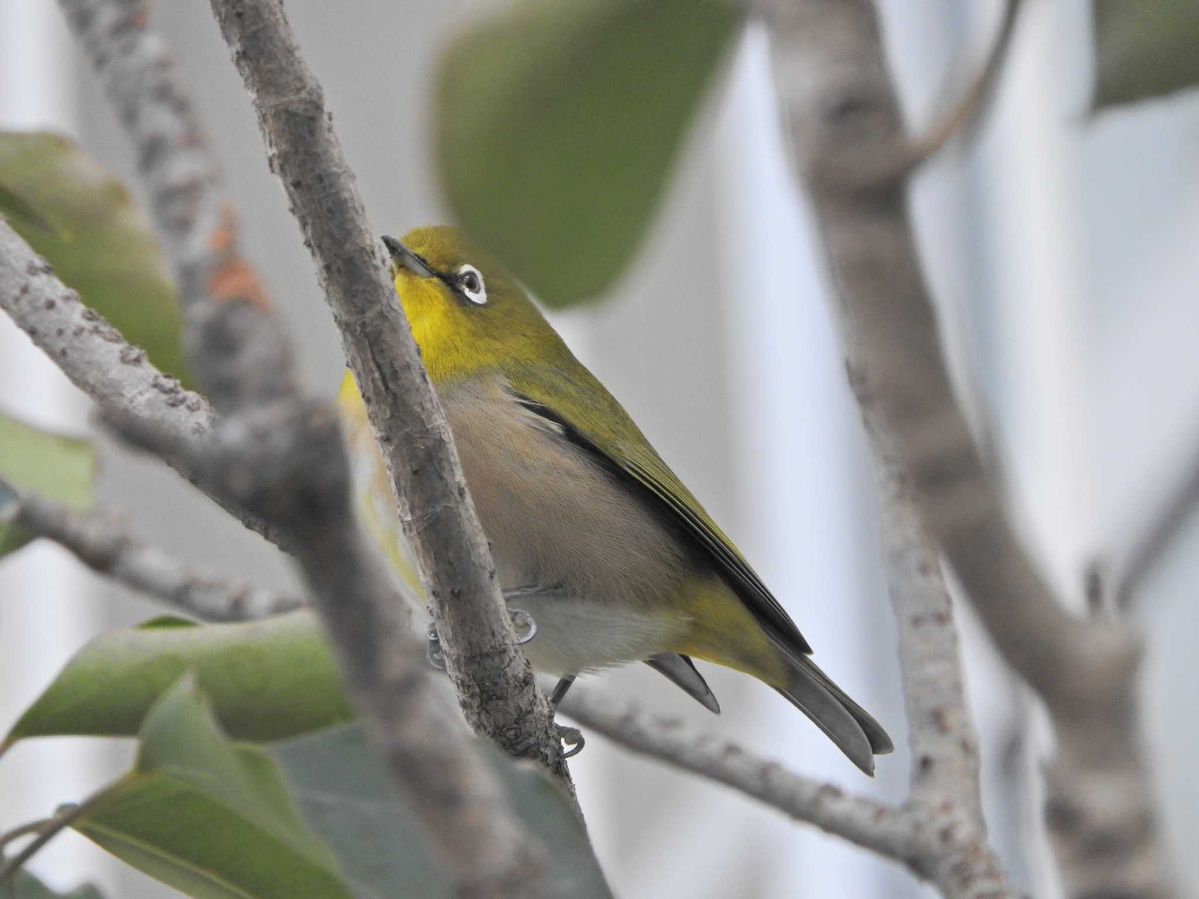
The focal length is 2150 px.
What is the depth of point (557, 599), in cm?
30.0
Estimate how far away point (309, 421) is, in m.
0.15
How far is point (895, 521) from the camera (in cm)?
23.9
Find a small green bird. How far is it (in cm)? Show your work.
Location: (583, 501)
Edges: (386, 237), (866, 769)
Size in the image = √((866 − 386)² + (769 − 237)²) = 717 px
True size ≈ 10.2 cm
Distance from the camera = focal length × true size ÷ size in the image = 2150 × 10.2 ÷ 717 = 30.6 cm
